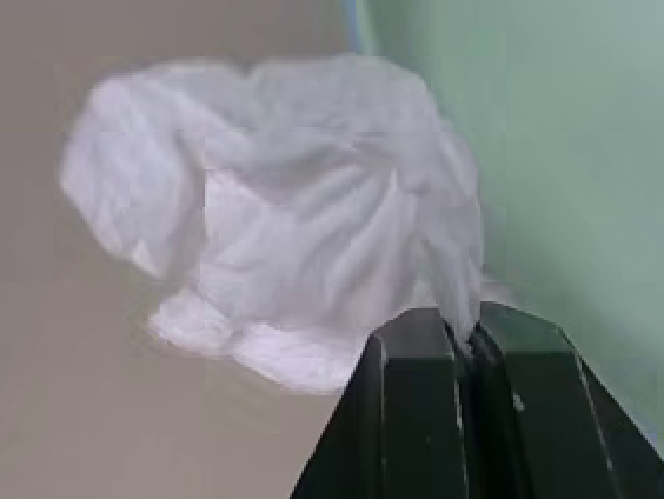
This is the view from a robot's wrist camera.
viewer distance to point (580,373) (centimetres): 7.8
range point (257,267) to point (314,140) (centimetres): 1.6
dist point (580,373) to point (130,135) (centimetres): 5.6
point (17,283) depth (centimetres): 16.8
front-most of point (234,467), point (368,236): point (368,236)
